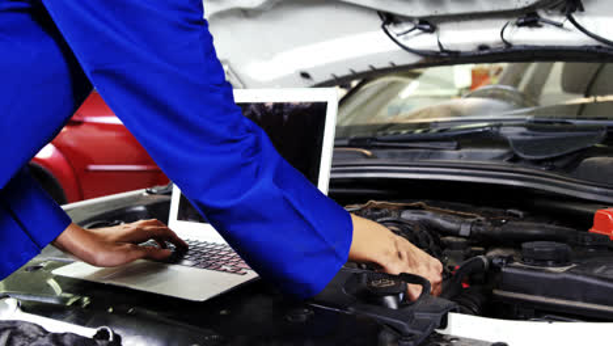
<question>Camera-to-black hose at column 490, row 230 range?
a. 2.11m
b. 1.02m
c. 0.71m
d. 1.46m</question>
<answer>d.</answer>
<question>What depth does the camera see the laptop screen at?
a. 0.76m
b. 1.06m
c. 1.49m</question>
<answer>c.</answer>
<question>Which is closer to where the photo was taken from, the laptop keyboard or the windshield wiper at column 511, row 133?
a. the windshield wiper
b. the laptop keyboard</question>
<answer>b.</answer>
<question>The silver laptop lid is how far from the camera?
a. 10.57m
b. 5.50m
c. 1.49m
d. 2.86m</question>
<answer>c.</answer>
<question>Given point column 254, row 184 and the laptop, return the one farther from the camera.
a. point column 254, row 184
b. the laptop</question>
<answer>b.</answer>
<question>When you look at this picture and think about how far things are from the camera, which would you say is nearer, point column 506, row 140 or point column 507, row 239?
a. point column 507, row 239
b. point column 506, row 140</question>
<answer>a.</answer>
